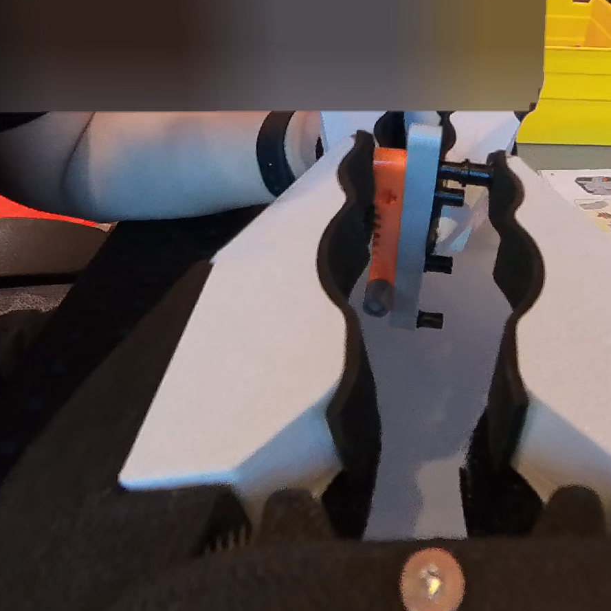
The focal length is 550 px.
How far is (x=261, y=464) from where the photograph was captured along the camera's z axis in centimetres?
7.2

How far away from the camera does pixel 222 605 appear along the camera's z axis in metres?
0.058

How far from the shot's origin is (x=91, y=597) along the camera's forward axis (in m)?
0.066

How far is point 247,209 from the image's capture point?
413mm

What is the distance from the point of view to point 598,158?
0.459 metres
